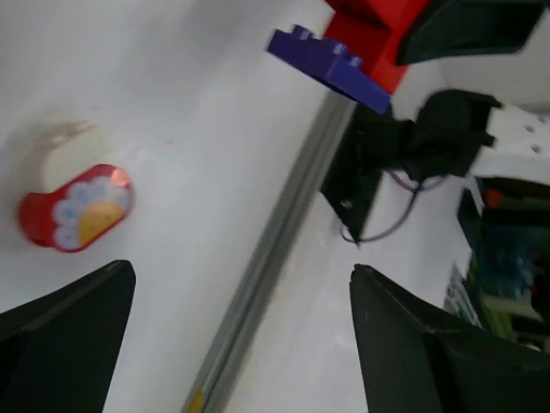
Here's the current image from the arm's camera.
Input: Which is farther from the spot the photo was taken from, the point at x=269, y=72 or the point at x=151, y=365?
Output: point at x=269, y=72
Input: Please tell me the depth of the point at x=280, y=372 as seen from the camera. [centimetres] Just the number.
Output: 43.6
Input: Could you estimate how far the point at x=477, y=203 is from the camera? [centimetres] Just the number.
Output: 100.9
